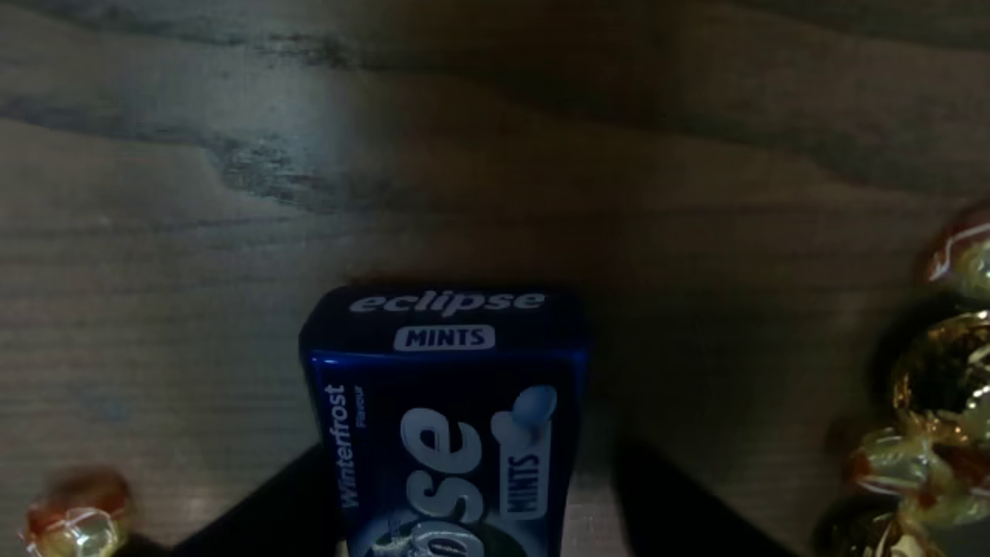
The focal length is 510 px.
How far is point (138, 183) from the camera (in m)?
0.078
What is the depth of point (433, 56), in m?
0.072
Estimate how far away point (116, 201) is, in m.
0.079
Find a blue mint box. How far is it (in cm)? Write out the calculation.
Pixel: (446, 426)
Edge pixels: (319, 421), (577, 421)
Size in the image = 577 − 319 = 258 px
Physical size ≈ 3.5 cm
Depth = focal length × physical size / size in the image = 510 × 3.5 / 258 = 6.9 cm
